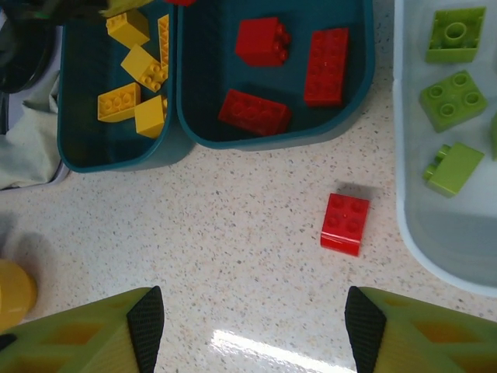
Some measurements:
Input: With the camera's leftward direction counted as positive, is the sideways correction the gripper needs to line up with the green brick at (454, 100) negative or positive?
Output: negative
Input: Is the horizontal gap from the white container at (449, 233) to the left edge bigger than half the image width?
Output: yes
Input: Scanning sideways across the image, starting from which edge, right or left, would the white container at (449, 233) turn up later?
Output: left
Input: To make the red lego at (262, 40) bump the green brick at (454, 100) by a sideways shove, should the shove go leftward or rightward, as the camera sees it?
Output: rightward
